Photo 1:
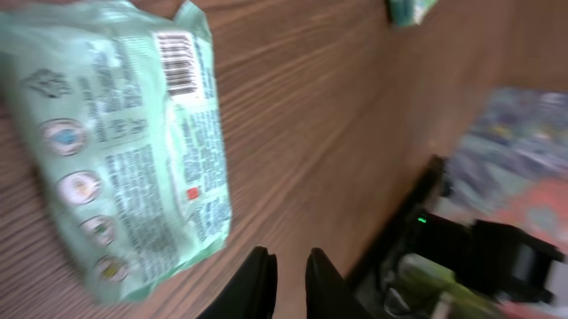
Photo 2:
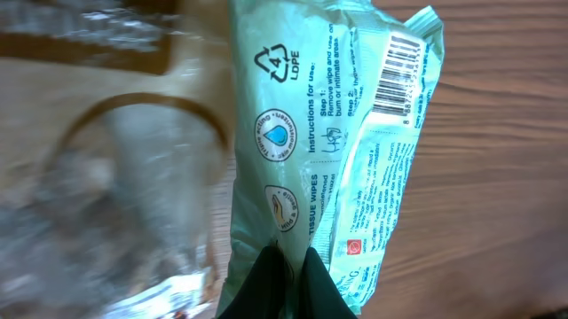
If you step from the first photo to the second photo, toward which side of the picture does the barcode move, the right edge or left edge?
Right edge
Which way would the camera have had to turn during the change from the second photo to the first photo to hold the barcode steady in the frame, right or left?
Left
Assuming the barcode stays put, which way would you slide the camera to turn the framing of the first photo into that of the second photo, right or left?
Left
